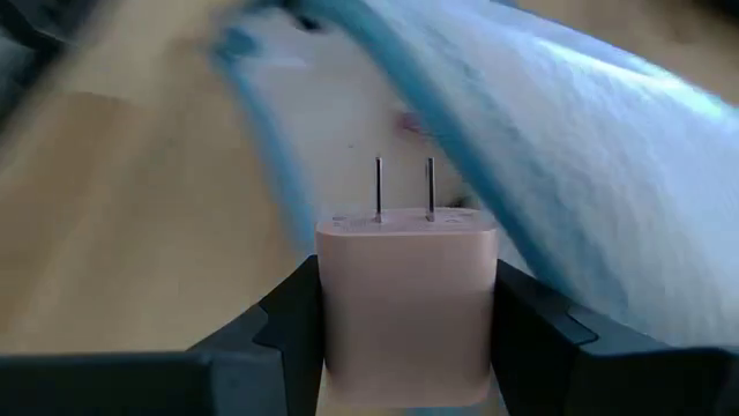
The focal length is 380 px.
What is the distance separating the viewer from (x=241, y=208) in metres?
0.18

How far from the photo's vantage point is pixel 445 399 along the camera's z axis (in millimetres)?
100

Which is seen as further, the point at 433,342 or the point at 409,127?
the point at 409,127

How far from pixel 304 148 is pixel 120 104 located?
102 mm

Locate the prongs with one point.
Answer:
[431, 188]

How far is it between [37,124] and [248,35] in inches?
4.80

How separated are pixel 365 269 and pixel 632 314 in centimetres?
7.4

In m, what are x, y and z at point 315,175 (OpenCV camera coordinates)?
(-0.027, -0.017, 0.190)

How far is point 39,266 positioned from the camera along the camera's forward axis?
0.515ft

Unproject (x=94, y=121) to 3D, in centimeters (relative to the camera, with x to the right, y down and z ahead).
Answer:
(-14.3, -4.5, 19.2)

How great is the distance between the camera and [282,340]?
6.2 cm

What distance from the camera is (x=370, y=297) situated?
0.09 metres

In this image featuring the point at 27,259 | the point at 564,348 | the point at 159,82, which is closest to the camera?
the point at 564,348

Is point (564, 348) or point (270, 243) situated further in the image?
point (270, 243)

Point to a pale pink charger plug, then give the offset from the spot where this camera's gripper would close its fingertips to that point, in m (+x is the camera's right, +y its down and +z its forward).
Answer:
(403, 277), offset (-0.003, -0.003, -0.024)

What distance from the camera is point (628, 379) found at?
0.05 m

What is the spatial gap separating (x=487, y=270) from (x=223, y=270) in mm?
120

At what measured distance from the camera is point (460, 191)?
0.631 feet

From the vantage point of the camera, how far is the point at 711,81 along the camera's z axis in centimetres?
25.2
